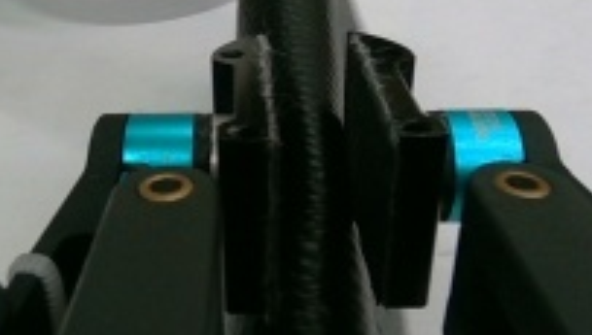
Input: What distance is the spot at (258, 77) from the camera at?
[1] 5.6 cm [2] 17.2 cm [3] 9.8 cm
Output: 3
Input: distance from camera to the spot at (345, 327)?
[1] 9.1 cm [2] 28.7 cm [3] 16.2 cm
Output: 1
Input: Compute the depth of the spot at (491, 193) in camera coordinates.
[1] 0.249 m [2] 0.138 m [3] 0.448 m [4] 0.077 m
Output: 4
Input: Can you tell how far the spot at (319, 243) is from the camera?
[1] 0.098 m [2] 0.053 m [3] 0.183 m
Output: 1
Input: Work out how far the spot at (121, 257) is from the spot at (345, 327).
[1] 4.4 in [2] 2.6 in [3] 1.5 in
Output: 3
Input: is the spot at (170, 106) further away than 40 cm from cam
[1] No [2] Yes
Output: 1
